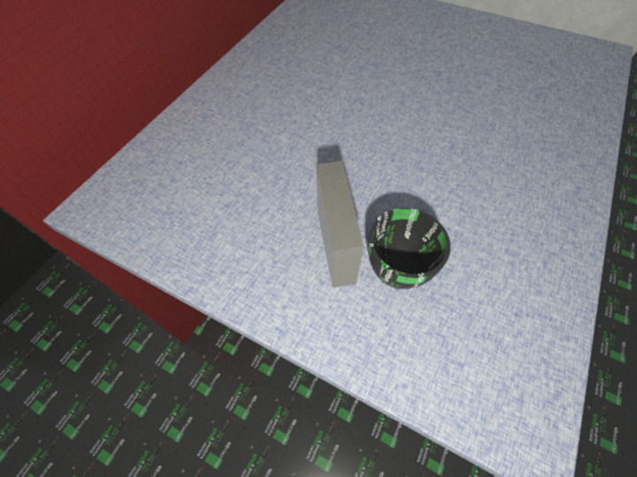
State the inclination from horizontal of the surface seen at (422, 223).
around 85 deg

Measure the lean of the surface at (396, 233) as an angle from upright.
around 16 deg

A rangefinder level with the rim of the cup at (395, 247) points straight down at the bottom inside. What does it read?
around 7.1 cm

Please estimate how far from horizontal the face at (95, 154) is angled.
around 90 deg

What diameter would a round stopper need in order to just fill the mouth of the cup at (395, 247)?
around 8.8 cm

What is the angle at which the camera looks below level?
around 59 deg

